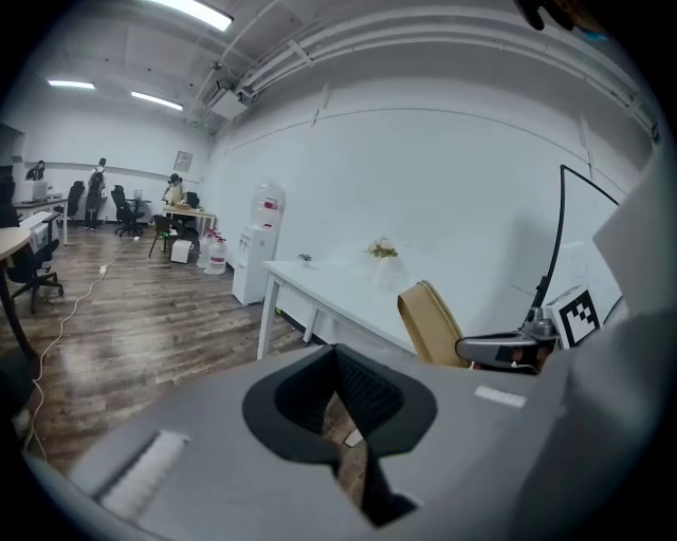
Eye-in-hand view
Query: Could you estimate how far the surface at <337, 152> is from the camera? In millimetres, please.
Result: About 1236 mm
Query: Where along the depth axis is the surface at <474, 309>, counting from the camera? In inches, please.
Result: About 30.7 in
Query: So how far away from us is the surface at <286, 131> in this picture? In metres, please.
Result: About 1.605 m
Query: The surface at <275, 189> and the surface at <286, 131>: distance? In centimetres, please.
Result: About 93.0 cm
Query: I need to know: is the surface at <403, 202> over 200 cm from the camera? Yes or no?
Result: No
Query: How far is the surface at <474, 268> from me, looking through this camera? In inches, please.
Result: About 30.7 in
